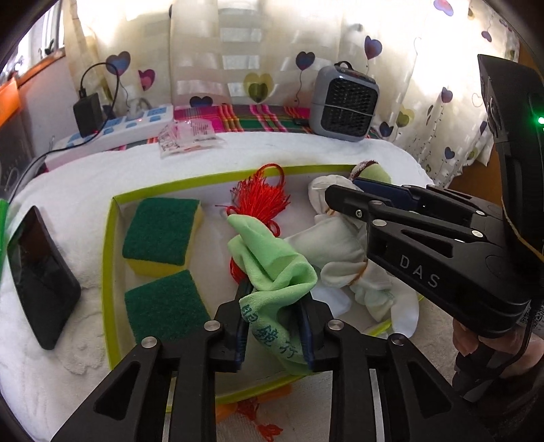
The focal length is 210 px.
**please estimate depth for the lime-green tray at column 108, row 245
I need it in meters.**
Approx. 0.109 m.

**Please report the distance between the lens and the point at column 109, row 256. I need it in meters.**
Approx. 0.107 m.

**Find the distance between the point at column 175, row 223 and the camera. I need it in meters.**
Approx. 0.130 m.

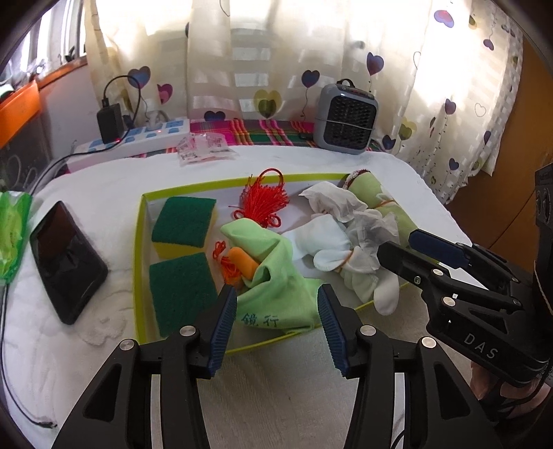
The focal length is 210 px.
**please estimate depth for the tray at column 139, row 242
I need it in meters.**
Approx. 0.143 m.

**Please report the distance between the lens and the point at column 236, row 90. I need it in meters.**
Approx. 0.354 m.

**Find the distance between the green cloth at column 277, row 276 and the camera. I need it in meters.**
Approx. 0.123 m.

